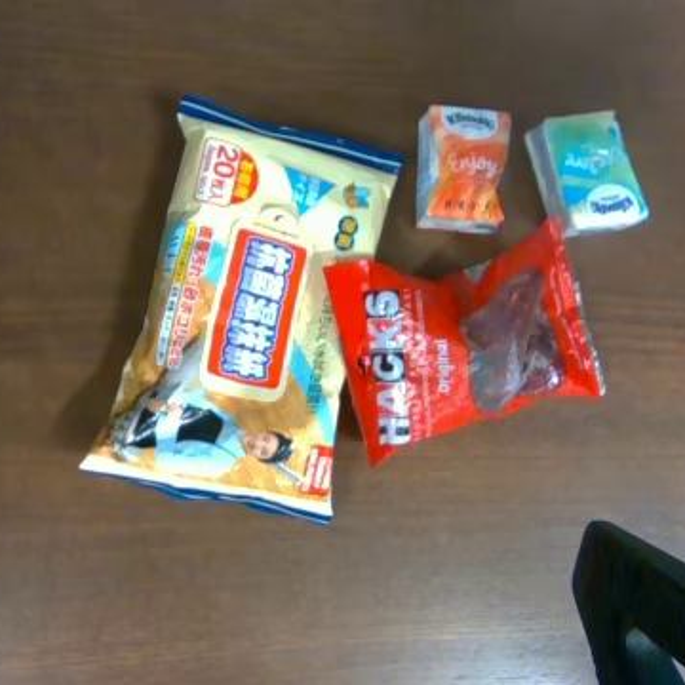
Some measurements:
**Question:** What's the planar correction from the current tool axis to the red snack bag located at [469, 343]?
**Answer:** right: 10.8cm; down: 8.0cm

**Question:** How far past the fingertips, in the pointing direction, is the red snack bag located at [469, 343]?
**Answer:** 24.2cm

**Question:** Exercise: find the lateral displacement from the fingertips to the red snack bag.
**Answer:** right: 10.8cm

